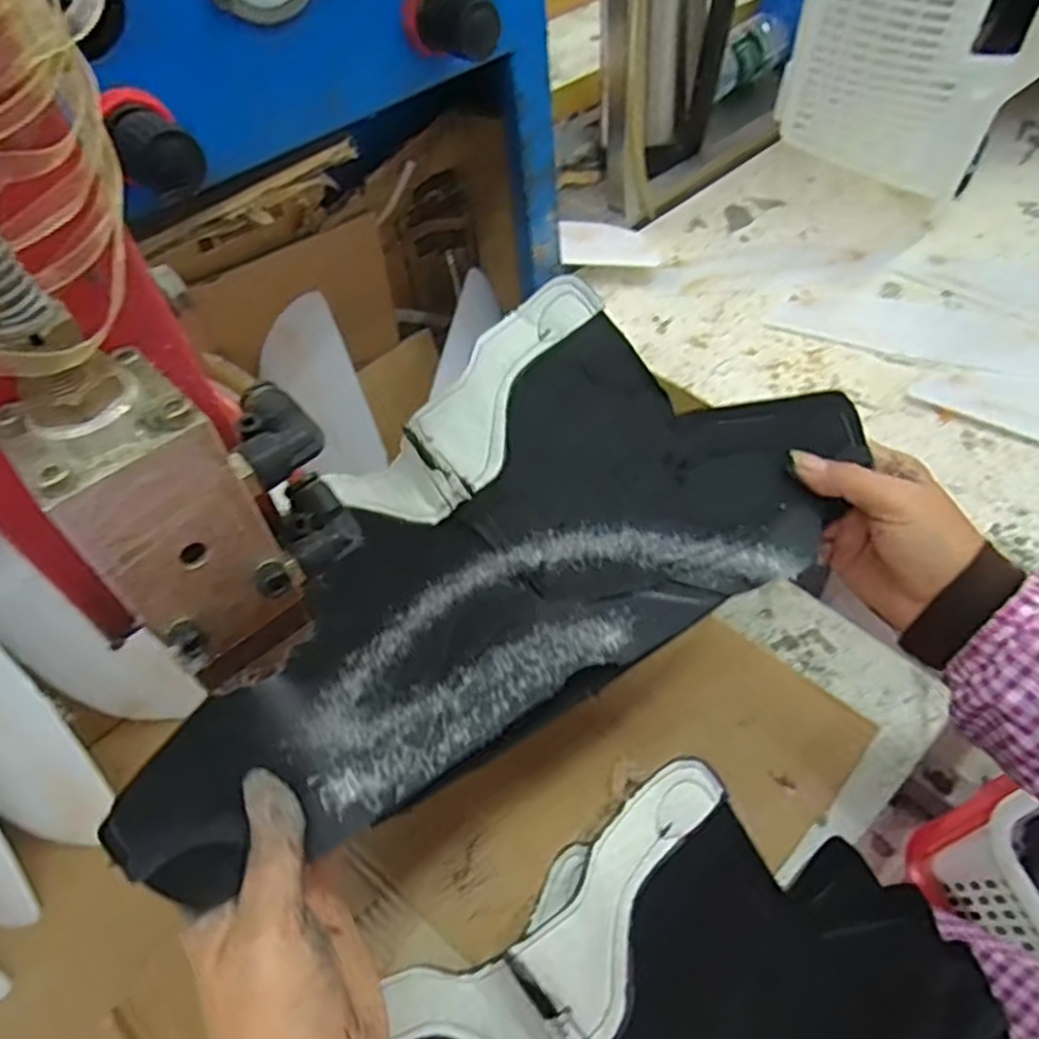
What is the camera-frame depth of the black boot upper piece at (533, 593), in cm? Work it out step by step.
Opposite edges: (98, 838), (848, 398)
Actual size parallel to the image plane ≈ 44.0 cm
Apparent size = √((848 - 98)² + (838 - 398)²) = 870 px
Focal length ≈ 740 px
Depth = focal length × actual size / apparent size = 740 × 44.0 / 870 = 37.4 cm
